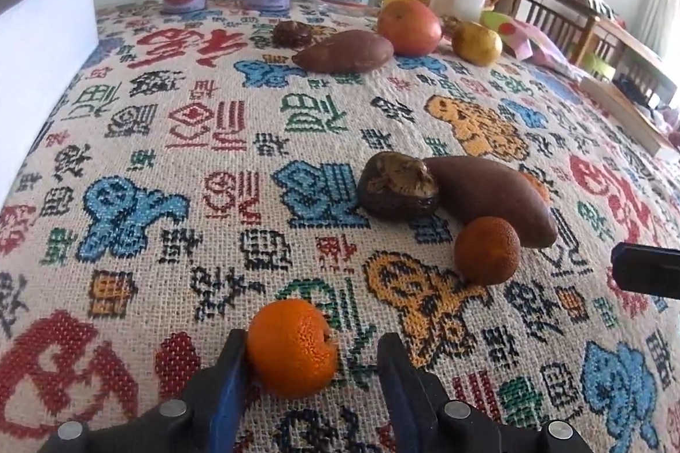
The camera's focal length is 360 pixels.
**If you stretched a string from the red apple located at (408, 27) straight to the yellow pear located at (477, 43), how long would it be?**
roughly 0.118 metres

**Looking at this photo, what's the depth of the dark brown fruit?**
roughly 0.162 metres

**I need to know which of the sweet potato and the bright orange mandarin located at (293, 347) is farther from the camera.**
the sweet potato

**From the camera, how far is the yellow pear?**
roughly 0.347 metres

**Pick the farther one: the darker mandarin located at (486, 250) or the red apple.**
the red apple

